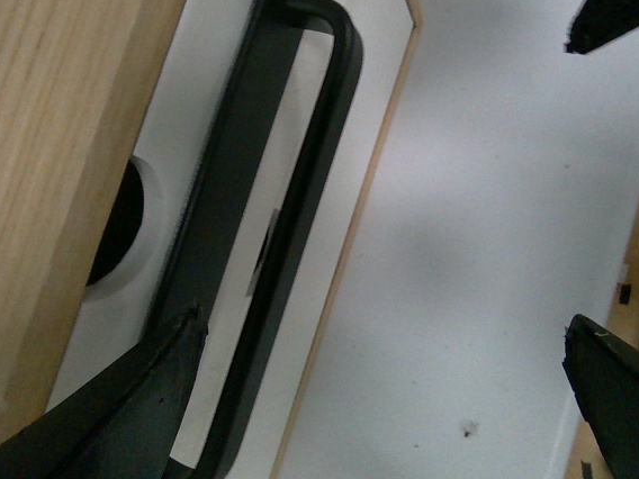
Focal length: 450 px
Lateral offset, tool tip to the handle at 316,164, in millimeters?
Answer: left 15 mm
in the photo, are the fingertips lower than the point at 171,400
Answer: no
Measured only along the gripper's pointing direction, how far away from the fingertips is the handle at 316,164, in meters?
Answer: 0.050 m
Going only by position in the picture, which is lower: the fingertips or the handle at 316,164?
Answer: the fingertips
